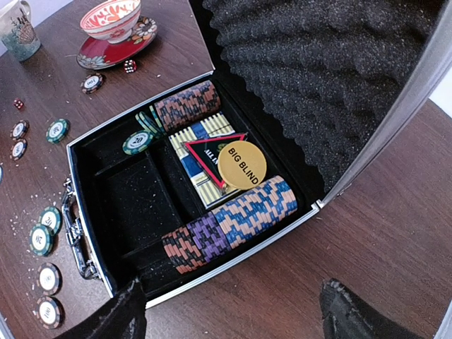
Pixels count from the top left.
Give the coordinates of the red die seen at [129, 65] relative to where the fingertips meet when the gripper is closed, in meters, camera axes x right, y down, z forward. [-0.155, -0.212, 0.231]
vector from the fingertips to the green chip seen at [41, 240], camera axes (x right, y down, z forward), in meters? [-0.227, 0.032, 0.124]
